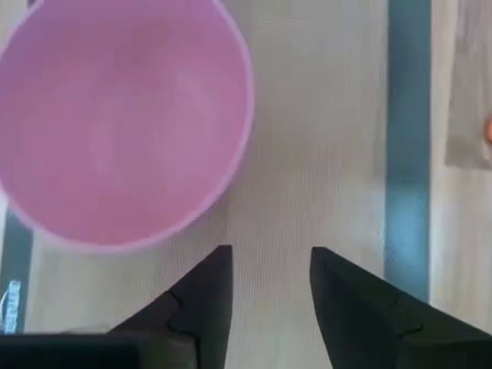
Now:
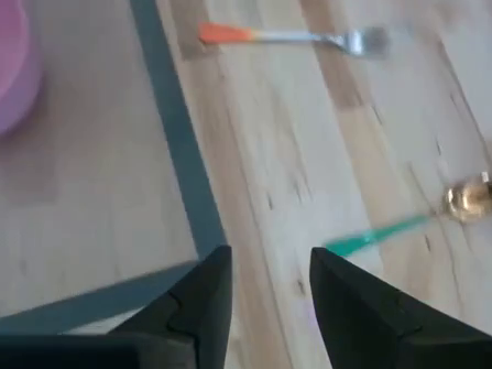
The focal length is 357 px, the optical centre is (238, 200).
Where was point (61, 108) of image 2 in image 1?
[251, 186]
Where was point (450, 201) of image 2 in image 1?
out of view
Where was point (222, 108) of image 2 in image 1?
[487, 265]
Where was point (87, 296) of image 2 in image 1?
out of view
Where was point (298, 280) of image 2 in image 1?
out of view
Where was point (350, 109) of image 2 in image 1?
out of view
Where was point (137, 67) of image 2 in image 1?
[372, 155]
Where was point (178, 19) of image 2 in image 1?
[460, 89]
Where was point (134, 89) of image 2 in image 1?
[360, 190]
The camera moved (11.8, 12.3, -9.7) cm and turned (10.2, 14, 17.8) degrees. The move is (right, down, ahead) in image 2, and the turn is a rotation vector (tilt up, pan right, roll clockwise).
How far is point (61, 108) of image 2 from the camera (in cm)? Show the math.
In image 1: (251, 186)
Lens distortion: small
Without the rotation = (251, 186) rotated by (-10.2, -14, -17.8) degrees = (169, 260)
Disparity in y = 260 − 108 = 152 px
Pixels from centre = 260 − 200 = 60 px
Depth = (focal length × move down − pixels from centre × move ahead) / disparity = (357 × 12.3 − 60 × (-9.7)) / 152 = (4391.1 − (-582)) / 152 = 4973.1 / 152 = 32.7 cm
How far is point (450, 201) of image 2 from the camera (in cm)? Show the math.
In image 1: out of view, so can't triangulate
Depth ≈ 31.1 cm
